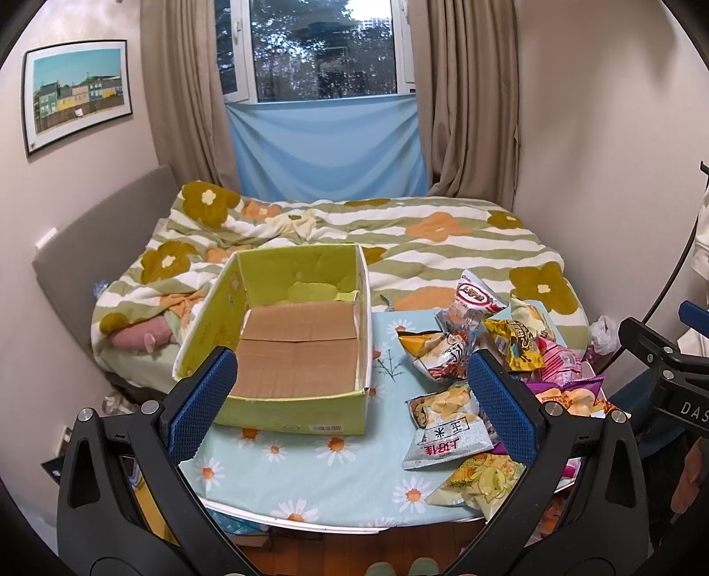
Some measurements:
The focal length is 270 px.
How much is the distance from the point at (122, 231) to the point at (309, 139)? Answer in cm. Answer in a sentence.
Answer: A straight line from the point at (122, 231) to the point at (309, 139) would be 118 cm long.
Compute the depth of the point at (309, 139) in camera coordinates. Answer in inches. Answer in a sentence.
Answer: The distance between the lens and the point at (309, 139) is 60 in.
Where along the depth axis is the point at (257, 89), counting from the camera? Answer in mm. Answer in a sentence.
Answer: Seen from the camera, the point at (257, 89) lies at a depth of 1316 mm.
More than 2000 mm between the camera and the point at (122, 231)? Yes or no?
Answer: No
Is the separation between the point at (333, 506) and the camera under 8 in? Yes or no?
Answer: No
